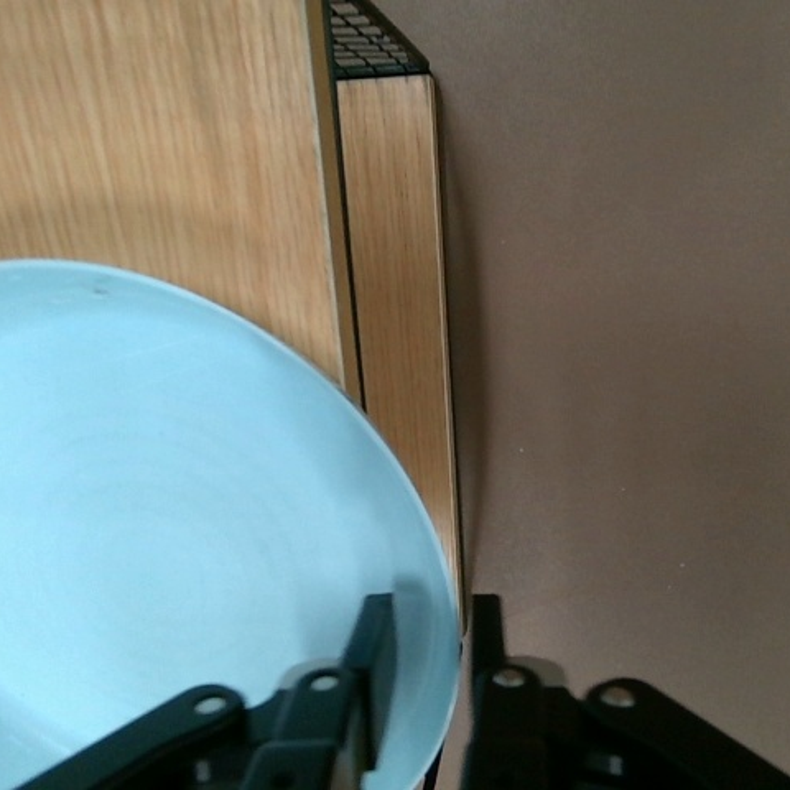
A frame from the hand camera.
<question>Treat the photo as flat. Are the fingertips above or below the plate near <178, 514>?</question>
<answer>below</answer>
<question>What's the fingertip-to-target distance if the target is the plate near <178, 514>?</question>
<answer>7.4 cm</answer>
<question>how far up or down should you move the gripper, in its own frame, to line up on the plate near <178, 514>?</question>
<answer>2.8 cm up</answer>
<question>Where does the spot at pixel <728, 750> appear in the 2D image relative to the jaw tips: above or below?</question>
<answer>below</answer>
